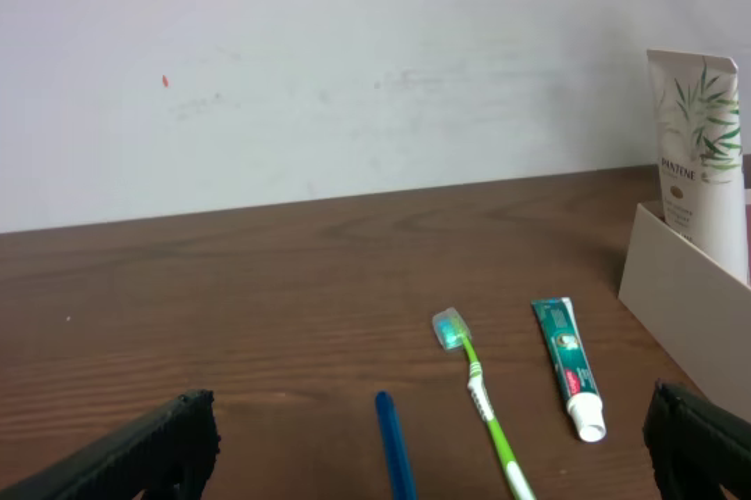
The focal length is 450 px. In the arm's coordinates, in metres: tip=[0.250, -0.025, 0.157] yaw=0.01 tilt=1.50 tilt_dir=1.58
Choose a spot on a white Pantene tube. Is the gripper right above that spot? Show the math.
White Pantene tube: pixel (691, 77)
Where the gripper would land: below the picture
Error right in the picture ≈ 0.163 m
Error up in the picture ≈ 0.223 m
Picture right, in the arm's axes = (cos(yaw), sin(yaw)) = (cos(0.01), sin(0.01)) = (1.000, 0.010)
Picture up, in the arm's axes = (-sin(yaw), cos(yaw)) = (-0.010, 1.000)
Move = error right × picture right + error up × picture up = 0.163 × (1.000, 0.010) + 0.223 × (-0.010, 1.000) = (0.161, 0.225) m
Target = tip + move = (0.250, -0.025) + (0.161, 0.225) = (0.411, 0.200) m
Length of the move = √(0.161² + 0.225²) = 0.277 m
Lined up (within 0.02 m)? 0.277 ≥ 0.02, so no
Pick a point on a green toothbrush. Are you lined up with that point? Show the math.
Green toothbrush: pixel (451, 328)
Where the gripper would land: below the picture
Error right in the picture ≈ 0.018 m
Error up in the picture ≈ 0.217 m
Picture right, in the arm's axes = (cos(yaw), sin(yaw)) = (cos(0.01), sin(0.01)) = (1.000, 0.010)
Picture up, in the arm's axes = (-sin(yaw), cos(yaw)) = (-0.010, 1.000)
Move = error right × picture right + error up × picture up = 0.018 × (1.000, 0.010) + 0.217 × (-0.010, 1.000) = (0.016, 0.217) m
Target = tip + move = (0.250, -0.025) + (0.016, 0.217) = (0.266, 0.192) m
Length of the move = √(0.016² + 0.217²) = 0.218 m
Lined up (within 0.02 m)? 0.218 ≥ 0.02, so no
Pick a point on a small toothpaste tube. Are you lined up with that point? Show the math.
Small toothpaste tube: pixel (552, 310)
Where the gripper would land: below the picture
Error right in the picture ≈ 0.101 m
Error up in the picture ≈ 0.228 m
Picture right, in the arm's axes = (cos(yaw), sin(yaw)) = (cos(0.01), sin(0.01)) = (1.000, 0.010)
Picture up, in the arm's axes = (-sin(yaw), cos(yaw)) = (-0.010, 1.000)
Move = error right × picture right + error up × picture up = 0.101 × (1.000, 0.010) + 0.228 × (-0.010, 1.000) = (0.099, 0.229) m
Target = tip + move = (0.250, -0.025) + (0.099, 0.229) = (0.349, 0.204) m
Length of the move = √(0.099² + 0.229²) = 0.249 m
Lined up (within 0.02 m)? 0.249 ≥ 0.02, so no
